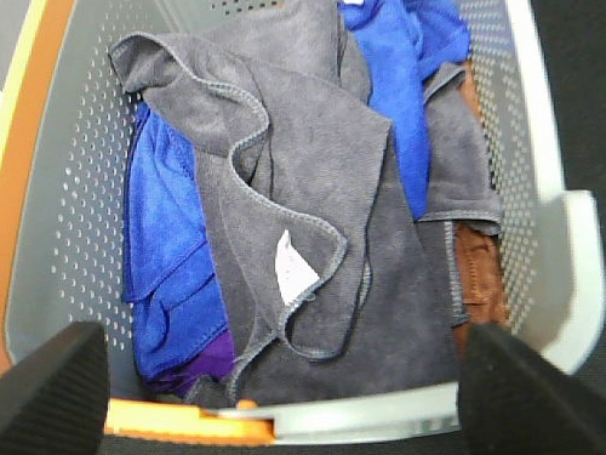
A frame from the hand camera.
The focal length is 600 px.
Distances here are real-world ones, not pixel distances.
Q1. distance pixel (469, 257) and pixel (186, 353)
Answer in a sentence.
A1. Pixel (469, 257) and pixel (186, 353) sit about 19.9 centimetres from each other.

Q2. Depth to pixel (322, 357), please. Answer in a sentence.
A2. In camera coordinates, pixel (322, 357) has a depth of 32.1 centimetres.

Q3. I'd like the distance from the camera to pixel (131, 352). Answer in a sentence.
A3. Pixel (131, 352) lies at roughly 39.4 centimetres from the camera.

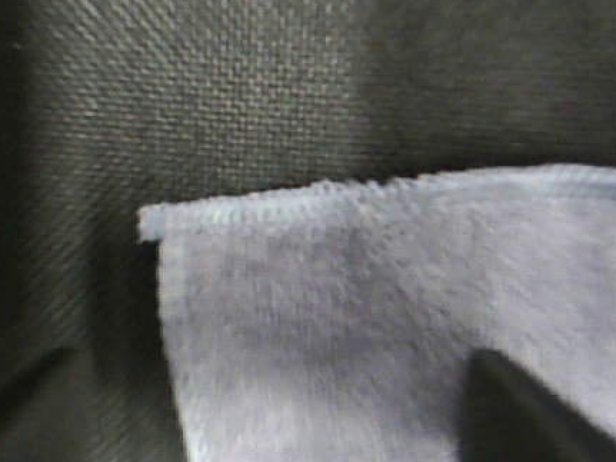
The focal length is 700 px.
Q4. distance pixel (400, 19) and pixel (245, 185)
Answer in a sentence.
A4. Pixel (400, 19) and pixel (245, 185) sit about 3.8 centimetres from each other.

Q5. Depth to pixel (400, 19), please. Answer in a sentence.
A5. In camera coordinates, pixel (400, 19) has a depth of 11.5 centimetres.

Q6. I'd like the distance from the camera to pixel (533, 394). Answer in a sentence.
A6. Pixel (533, 394) lies at roughly 10.3 centimetres from the camera.

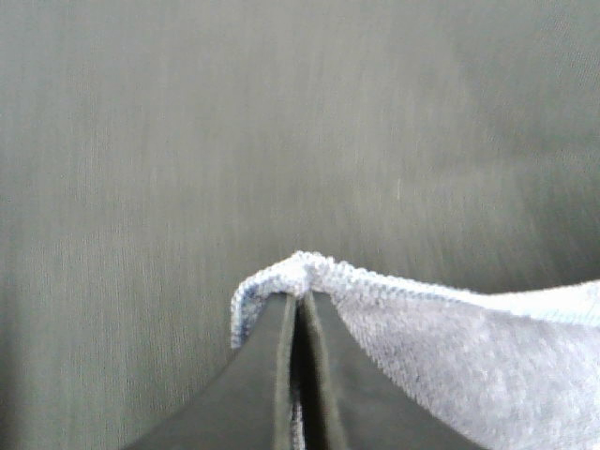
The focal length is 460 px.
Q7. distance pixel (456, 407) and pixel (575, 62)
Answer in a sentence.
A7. Pixel (456, 407) and pixel (575, 62) sit about 26.4 centimetres from each other.

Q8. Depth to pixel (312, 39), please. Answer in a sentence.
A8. In camera coordinates, pixel (312, 39) has a depth of 33.6 centimetres.

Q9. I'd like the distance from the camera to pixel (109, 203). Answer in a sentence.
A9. Pixel (109, 203) lies at roughly 26.3 centimetres from the camera.

